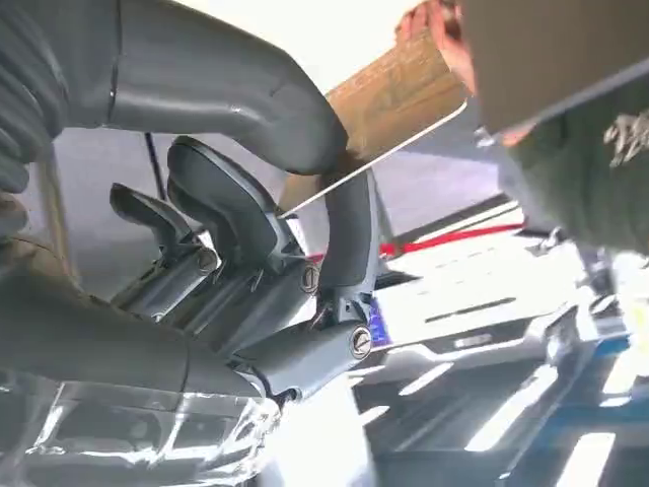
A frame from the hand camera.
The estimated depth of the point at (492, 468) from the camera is 3.25 metres.
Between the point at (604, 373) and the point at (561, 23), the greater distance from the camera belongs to the point at (604, 373).
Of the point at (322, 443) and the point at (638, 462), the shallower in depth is the point at (638, 462).
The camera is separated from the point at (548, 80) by 0.27 metres.
